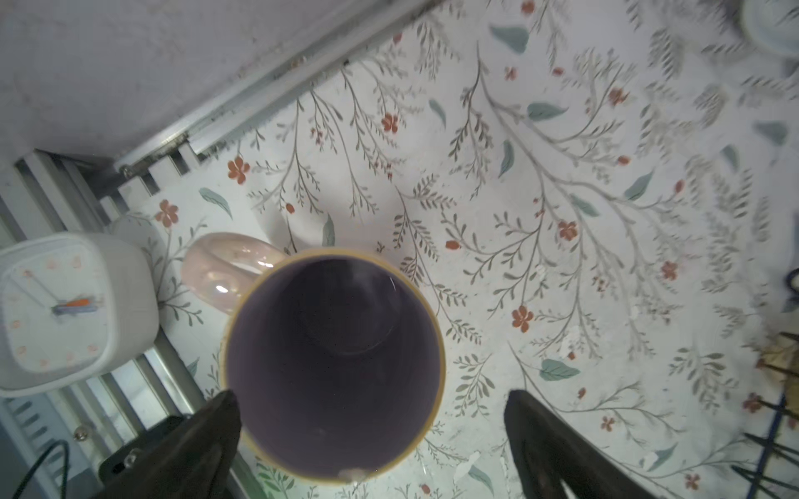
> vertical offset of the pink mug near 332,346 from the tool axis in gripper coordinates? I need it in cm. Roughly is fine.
down 8 cm
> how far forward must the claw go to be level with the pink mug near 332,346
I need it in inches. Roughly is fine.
approximately 4 in
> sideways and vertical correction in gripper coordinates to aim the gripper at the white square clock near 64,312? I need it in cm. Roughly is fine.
left 21 cm, down 3 cm
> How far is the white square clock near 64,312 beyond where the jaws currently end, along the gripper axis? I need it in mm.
approximately 83 mm
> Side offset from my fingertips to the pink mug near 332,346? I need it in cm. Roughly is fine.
left 4 cm
